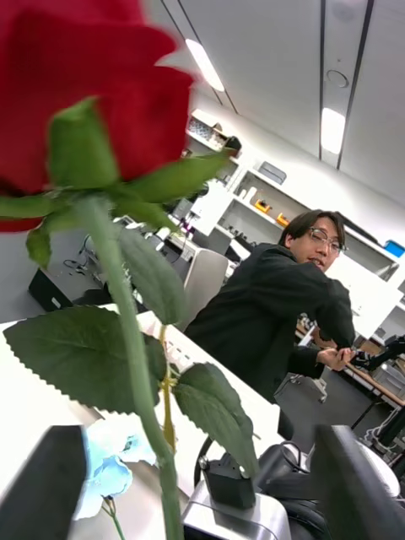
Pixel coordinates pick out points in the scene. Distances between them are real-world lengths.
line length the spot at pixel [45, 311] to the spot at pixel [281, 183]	4.57m
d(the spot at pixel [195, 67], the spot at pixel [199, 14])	1.31m
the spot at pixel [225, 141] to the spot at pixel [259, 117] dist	0.68m
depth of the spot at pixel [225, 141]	5.72m
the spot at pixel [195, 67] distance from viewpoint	5.28m
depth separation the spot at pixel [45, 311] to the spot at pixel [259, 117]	3.46m
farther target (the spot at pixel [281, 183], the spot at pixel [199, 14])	The spot at pixel [281, 183]
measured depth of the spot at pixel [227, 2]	3.50m
